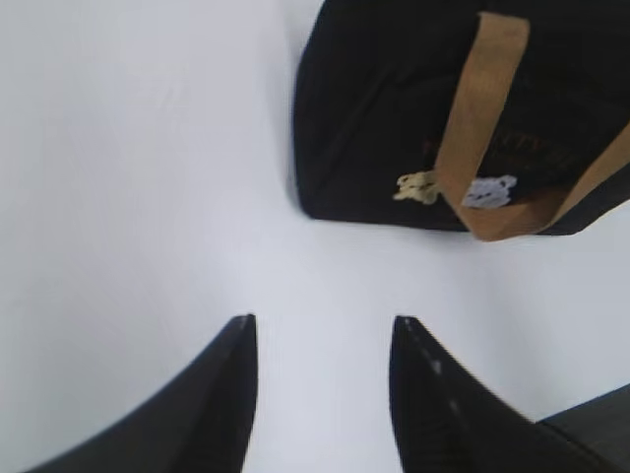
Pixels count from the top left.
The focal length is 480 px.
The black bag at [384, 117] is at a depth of 0.251 metres.
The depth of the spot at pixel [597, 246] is 0.372 metres.
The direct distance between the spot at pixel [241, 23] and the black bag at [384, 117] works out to 0.204 metres.
